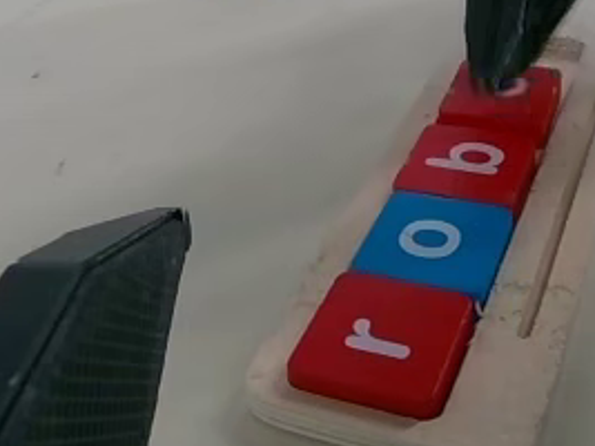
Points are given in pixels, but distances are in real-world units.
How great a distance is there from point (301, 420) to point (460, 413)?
0.03 metres

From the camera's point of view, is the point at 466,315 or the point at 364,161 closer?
the point at 466,315

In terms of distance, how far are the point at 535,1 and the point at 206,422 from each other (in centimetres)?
13.4

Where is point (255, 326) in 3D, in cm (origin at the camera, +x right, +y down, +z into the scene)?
(-1.0, 2.5, 21.7)

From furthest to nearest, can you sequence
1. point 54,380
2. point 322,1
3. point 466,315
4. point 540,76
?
1. point 322,1
2. point 540,76
3. point 466,315
4. point 54,380

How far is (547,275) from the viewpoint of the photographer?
20.6 cm

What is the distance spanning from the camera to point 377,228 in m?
0.22

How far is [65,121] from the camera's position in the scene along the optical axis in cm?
30.0

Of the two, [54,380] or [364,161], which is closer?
[54,380]

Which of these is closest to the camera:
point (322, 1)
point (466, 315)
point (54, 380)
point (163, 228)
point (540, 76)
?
point (54, 380)

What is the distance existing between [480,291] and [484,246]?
15mm

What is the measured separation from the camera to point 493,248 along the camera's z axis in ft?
0.68

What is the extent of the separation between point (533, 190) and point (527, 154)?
0.39 inches

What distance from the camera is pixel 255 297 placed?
22.5 cm

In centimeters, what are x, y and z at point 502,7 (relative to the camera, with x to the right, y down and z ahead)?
(5.4, -5.7, 22.9)

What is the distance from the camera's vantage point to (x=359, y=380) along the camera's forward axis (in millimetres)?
181

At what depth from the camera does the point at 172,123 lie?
29.1 cm

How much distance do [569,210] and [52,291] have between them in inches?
6.89

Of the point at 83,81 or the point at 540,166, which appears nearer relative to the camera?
the point at 540,166

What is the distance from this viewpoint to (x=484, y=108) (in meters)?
0.25

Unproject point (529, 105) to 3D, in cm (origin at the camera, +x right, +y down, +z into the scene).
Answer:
(6.6, -3.4, 24.8)

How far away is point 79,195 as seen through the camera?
266 mm
